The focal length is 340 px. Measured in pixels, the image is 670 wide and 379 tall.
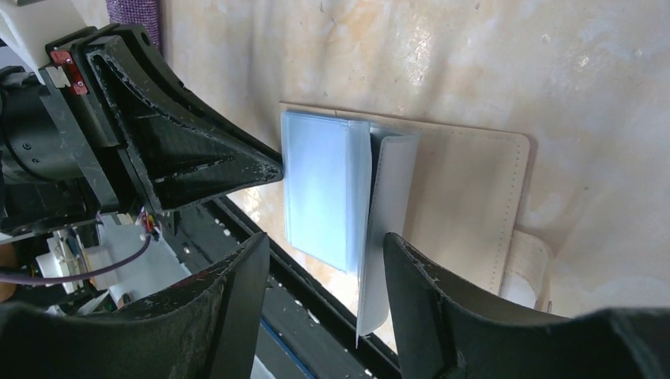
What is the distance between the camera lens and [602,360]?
3.4cm

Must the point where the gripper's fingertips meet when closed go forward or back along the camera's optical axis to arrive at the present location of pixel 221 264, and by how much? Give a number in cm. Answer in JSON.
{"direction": "back", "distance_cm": 4.7}

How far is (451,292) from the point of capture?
0.271 feet

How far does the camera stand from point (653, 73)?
0.106m

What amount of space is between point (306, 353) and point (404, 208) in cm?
18.7

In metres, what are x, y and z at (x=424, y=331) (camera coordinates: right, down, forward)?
(0.022, 0.035, 0.085)

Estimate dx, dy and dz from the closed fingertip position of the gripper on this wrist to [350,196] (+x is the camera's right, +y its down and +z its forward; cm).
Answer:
(1.3, -1.8, 4.6)

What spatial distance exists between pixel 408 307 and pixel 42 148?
0.204 meters

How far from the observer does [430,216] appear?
0.570ft

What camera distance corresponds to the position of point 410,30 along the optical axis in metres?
0.156

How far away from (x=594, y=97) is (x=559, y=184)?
33 mm

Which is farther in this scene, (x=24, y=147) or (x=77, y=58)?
(x=24, y=147)

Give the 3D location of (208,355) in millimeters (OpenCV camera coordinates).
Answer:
(-28, 36, 75)

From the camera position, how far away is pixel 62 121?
168mm

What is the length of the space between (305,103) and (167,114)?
0.261ft

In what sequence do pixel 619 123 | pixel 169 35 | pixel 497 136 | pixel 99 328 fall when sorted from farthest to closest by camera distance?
pixel 169 35, pixel 497 136, pixel 619 123, pixel 99 328

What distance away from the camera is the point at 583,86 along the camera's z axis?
0.390 ft

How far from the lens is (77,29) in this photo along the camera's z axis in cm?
18.1

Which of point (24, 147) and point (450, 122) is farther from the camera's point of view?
point (24, 147)

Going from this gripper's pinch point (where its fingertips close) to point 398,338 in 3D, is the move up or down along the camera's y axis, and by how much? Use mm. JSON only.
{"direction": "down", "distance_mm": 30}

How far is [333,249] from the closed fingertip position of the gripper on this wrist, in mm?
69

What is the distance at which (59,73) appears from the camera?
159 millimetres

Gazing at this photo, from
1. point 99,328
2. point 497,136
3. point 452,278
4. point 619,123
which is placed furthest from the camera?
point 497,136

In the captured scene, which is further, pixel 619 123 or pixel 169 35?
pixel 169 35

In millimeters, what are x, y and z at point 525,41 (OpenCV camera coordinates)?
(71, -56, 127)

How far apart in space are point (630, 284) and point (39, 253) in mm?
1586

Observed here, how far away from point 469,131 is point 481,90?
0.018 metres
